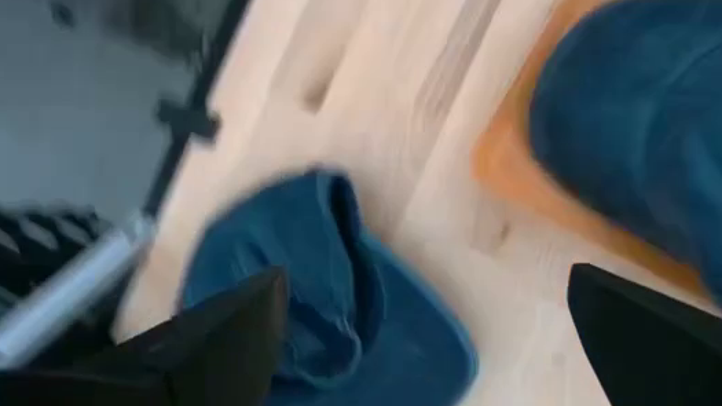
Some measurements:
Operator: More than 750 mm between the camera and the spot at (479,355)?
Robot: no
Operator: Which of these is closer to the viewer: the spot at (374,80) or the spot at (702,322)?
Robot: Looks like the spot at (702,322).
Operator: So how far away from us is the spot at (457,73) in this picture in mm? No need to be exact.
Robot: Roughly 320 mm.
